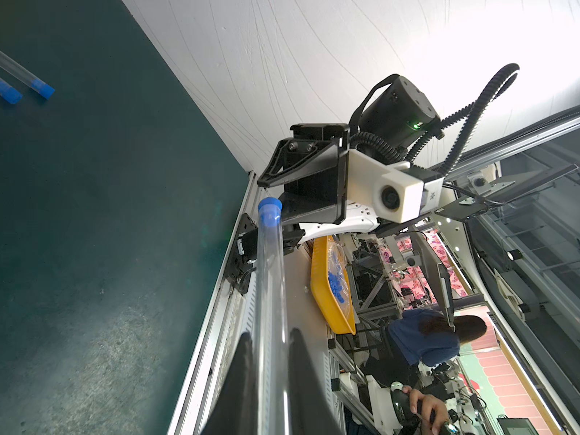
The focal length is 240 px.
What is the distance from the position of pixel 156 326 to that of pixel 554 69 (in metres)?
0.985

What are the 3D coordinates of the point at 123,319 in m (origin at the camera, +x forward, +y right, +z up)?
(0.286, -0.207, -0.118)

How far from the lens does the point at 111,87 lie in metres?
0.392

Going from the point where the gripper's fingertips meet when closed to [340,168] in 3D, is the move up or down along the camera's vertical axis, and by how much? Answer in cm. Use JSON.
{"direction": "up", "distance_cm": 9.4}

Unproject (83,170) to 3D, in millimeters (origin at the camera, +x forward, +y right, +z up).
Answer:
(302, -280, 60)

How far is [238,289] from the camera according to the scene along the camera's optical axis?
503 millimetres

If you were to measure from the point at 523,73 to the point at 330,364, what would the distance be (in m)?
0.879

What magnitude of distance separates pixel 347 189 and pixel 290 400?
8.52 inches

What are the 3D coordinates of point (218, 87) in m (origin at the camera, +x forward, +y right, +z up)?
(0.647, -0.200, 0.338)

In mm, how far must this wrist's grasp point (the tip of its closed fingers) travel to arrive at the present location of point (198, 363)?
334

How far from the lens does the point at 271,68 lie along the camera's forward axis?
626 millimetres

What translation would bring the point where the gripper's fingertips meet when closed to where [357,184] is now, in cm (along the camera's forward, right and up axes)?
(15.9, 7.7, 7.9)

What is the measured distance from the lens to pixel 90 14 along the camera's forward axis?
40.6 centimetres

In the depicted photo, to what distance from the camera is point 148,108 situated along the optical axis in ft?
1.492

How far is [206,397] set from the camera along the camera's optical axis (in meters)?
0.353

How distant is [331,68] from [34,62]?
0.587m

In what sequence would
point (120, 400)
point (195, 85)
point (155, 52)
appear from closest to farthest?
1. point (120, 400)
2. point (155, 52)
3. point (195, 85)

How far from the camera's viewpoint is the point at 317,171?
0.781 feet

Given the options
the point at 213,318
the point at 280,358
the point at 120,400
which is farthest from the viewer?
the point at 213,318

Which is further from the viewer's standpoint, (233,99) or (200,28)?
(233,99)

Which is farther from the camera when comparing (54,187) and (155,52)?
(155,52)

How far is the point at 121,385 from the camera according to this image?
0.857 feet

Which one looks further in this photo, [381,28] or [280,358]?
[381,28]

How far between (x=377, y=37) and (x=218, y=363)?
2.398ft

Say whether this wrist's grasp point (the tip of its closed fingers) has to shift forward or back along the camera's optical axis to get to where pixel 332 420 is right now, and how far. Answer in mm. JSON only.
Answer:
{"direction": "back", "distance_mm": 34}

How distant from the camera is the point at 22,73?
0.266m

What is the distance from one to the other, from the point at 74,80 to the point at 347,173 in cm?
42.1
